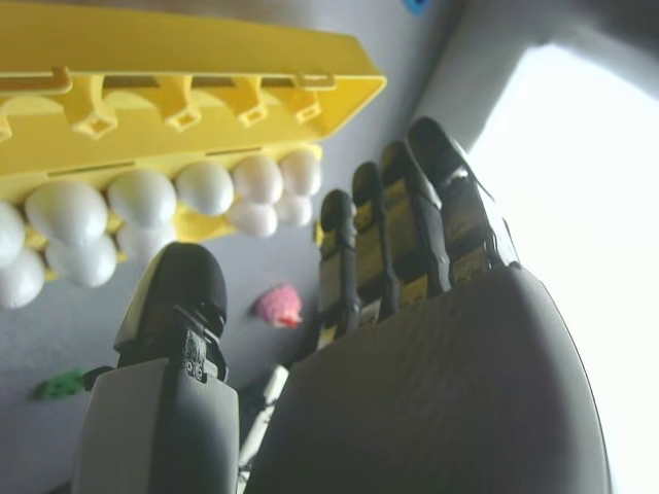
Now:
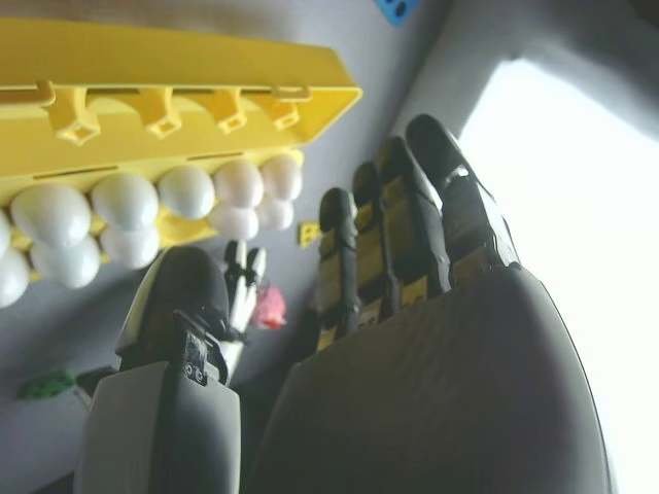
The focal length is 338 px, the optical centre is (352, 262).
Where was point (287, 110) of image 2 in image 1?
[309, 102]
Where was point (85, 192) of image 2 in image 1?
[102, 190]
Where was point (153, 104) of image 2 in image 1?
[172, 95]
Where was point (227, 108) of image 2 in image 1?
[247, 100]
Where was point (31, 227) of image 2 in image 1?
[46, 226]
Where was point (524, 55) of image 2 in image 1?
[554, 40]
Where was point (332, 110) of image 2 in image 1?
[353, 102]
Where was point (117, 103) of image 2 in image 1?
[134, 97]
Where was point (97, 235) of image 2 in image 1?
[114, 233]
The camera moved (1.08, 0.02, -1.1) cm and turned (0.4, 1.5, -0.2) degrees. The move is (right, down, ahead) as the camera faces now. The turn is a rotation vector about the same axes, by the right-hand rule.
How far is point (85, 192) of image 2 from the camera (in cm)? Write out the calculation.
In image 1: (102, 190)
Lens distortion: small
Corrected for the turn = (102, 190) rotated by (-0.4, -1.5, 0.2) degrees = (89, 190)
Parallax in x = 89 − 85 = 4 px, too small to triangulate
Depth ≈ 22.2 cm
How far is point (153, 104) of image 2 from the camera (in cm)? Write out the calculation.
In image 1: (172, 95)
Lens distortion: small
Corrected for the turn = (172, 95) rotated by (-0.4, -1.5, 0.2) degrees = (162, 95)
Parallax in x = 162 − 153 = 9 px, too small to triangulate
Depth ≈ 19.5 cm
